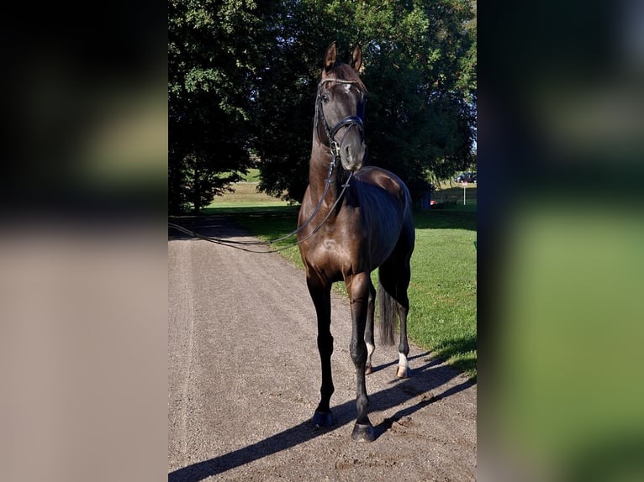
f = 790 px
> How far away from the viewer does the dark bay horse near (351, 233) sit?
4.2 metres
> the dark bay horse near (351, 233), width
0.6 metres
